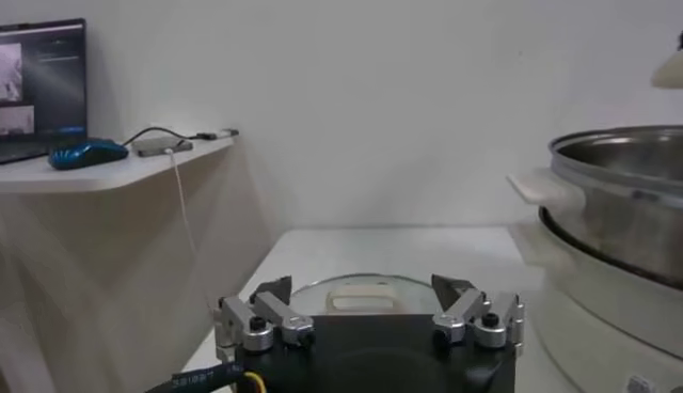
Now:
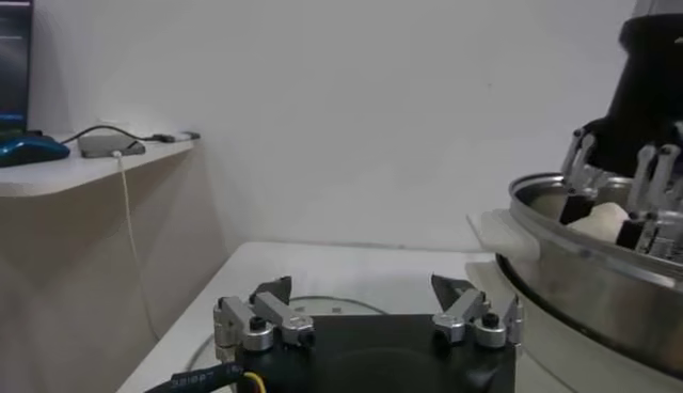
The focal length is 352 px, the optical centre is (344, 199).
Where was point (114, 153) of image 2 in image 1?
[166, 150]
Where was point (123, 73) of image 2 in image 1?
[165, 79]
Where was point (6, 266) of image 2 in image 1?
[79, 266]
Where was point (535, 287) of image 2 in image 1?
[584, 238]
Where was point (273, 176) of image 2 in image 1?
[311, 165]
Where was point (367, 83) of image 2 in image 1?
[396, 65]
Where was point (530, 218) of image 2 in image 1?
[574, 169]
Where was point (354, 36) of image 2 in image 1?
[380, 19]
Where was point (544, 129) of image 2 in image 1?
[583, 93]
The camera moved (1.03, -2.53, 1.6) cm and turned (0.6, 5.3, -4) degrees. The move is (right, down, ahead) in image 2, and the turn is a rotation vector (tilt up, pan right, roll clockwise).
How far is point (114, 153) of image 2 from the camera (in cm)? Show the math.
Match in image 1: (166, 150)
Lens distortion: small
Corrected for the turn = (166, 150) rotated by (-0.6, -5.3, 4) degrees = (127, 137)
Disparity in y = 137 - 153 = -16 px
Pixels from centre = 137 - 199 = -62 px
Depth = (focal length * move down - pixels from centre * move ahead) / disparity = (352 * (-2.53) - (-62) * 1.6) / (-16) = (-890.56 - (-99.2)) / (-16) = -791.36 / (-16) = 49.5 cm
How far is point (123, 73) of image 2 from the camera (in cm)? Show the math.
Match in image 1: (165, 79)
Lens distortion: small
Corrected for the turn = (165, 79) rotated by (-0.6, -5.3, 4) degrees = (132, 63)
Disparity in y = 63 - 73 = -10 px
Pixels from centre = 63 - 199 = -136 px
Depth = (focal length * move down - pixels from centre * move ahead) / disparity = (352 * (-2.53) - (-136) * 1.6) / (-10) = (-890.56 - (-217.6)) / (-10) = -672.96 / (-10) = 67.3 cm
